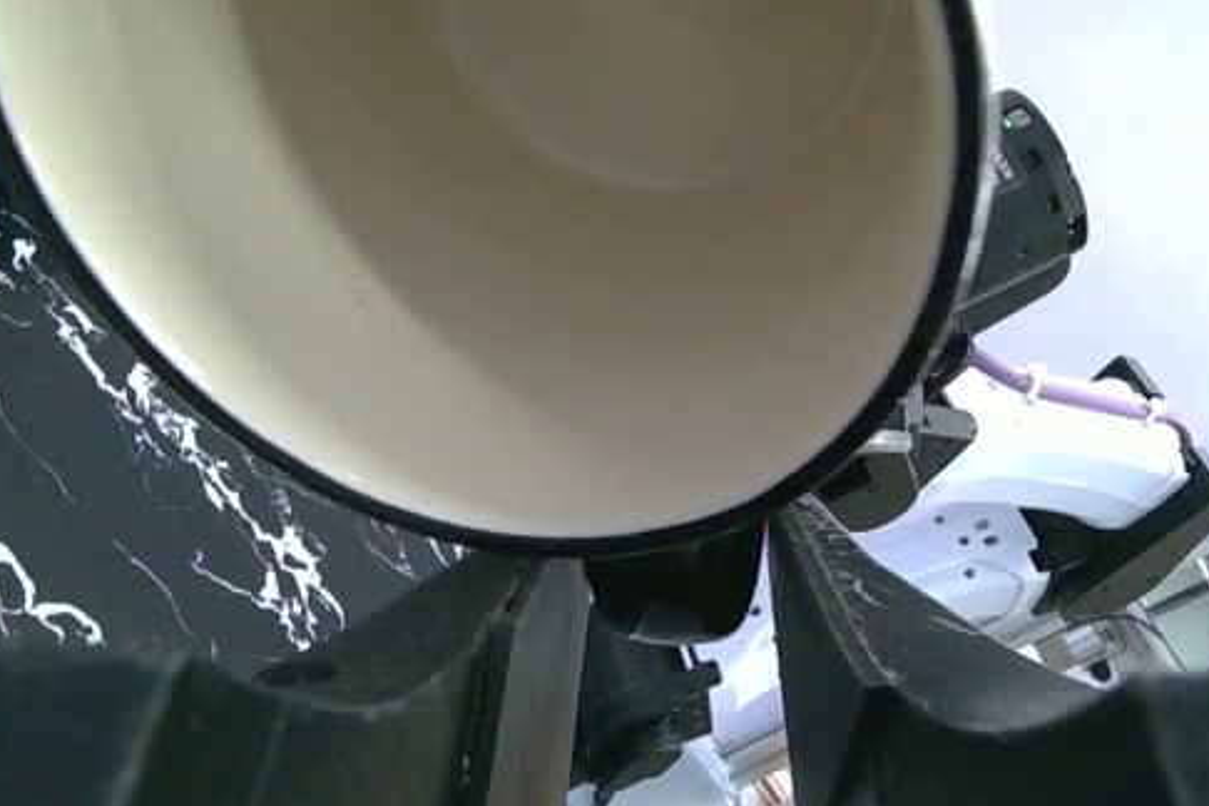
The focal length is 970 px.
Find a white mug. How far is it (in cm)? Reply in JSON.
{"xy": [503, 135], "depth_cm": 13.4}
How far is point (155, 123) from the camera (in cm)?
9.9
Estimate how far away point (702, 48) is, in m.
0.131
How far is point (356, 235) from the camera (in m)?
0.119
